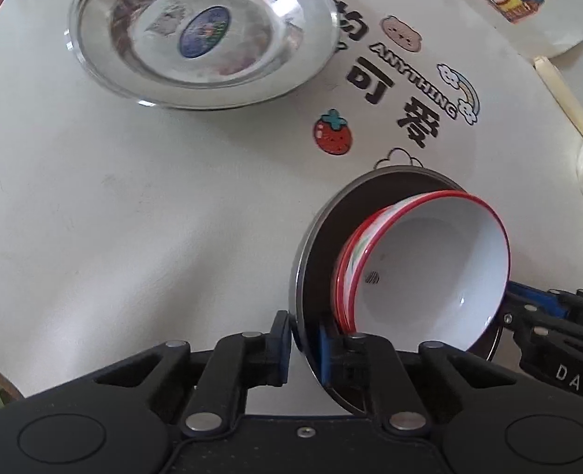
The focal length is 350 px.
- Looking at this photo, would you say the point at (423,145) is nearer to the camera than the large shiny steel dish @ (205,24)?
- nope
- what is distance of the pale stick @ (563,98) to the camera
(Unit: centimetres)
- 28.6 cm
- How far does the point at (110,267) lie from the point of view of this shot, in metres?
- 0.160 m
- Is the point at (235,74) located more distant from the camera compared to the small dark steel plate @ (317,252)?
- yep
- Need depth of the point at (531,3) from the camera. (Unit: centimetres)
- 23.6 cm
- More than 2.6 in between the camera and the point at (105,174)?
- yep
